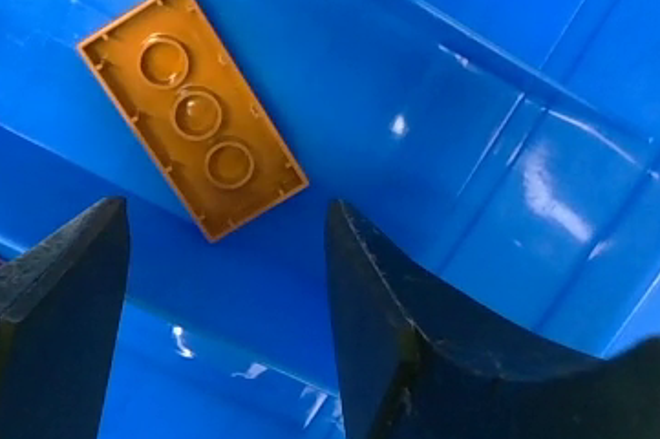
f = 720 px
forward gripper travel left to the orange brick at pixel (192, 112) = 43 mm
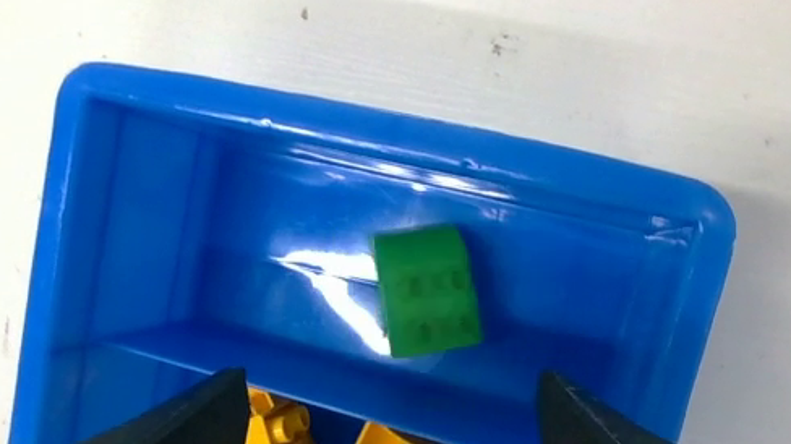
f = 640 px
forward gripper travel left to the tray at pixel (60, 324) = 43 mm
